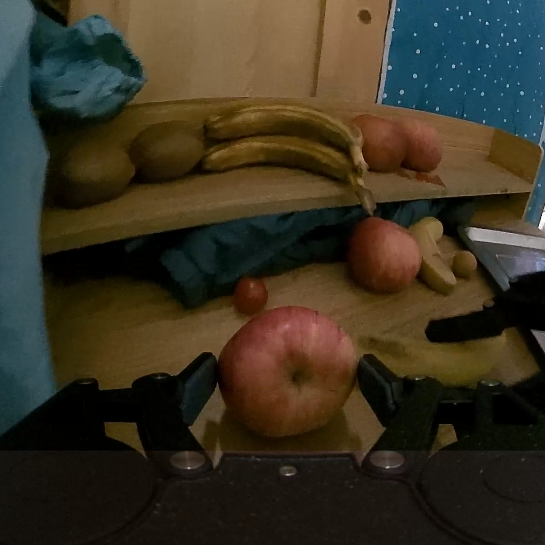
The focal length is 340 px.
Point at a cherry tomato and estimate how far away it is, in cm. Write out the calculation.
Position in the image: (250, 294)
Edges: (247, 314), (254, 278)
Apparent span = sqrt((254 - 247)^2 + (314 - 278)^2) = 37 px
Actual span: about 2.7 cm
Distance = focal length * actual span / apparent span = 340 * 2.7 / 37 = 24.8 cm
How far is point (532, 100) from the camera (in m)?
0.458
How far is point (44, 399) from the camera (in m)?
0.114
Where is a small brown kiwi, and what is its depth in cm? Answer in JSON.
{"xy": [166, 149], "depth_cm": 24.7}
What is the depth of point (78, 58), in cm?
17.8
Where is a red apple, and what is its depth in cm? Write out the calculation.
Position in the image: (287, 368)
Edges: (240, 421), (333, 321)
Apparent span = sqrt((333 - 240)^2 + (421 - 321)^2) = 137 px
Actual span: about 5.9 cm
Distance = focal length * actual span / apparent span = 340 * 5.9 / 137 = 14.6 cm
